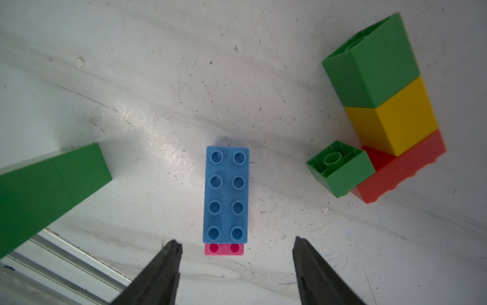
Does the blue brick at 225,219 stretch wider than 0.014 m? yes
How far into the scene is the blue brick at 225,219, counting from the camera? 0.12 m
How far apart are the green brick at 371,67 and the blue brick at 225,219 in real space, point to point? 0.13 m
